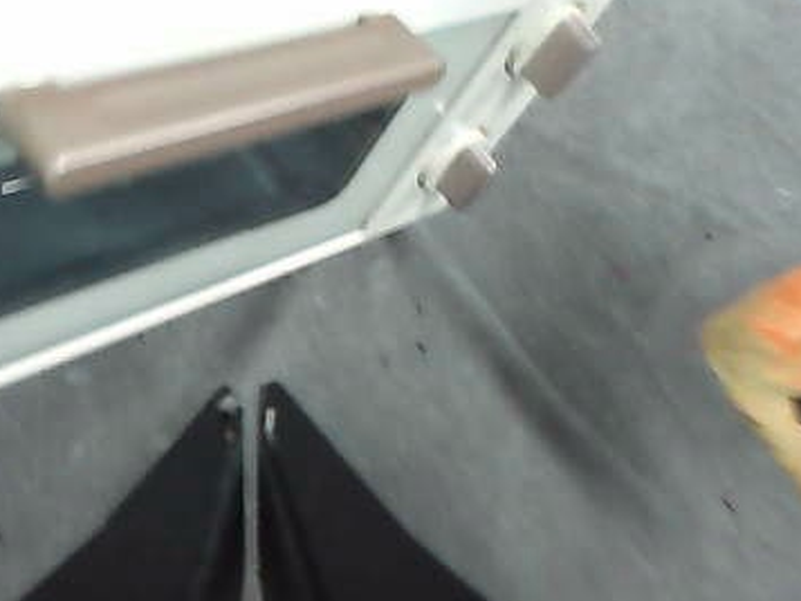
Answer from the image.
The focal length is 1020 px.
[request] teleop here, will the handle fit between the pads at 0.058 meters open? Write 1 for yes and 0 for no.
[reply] 1
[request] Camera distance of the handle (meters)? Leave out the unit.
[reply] 0.258
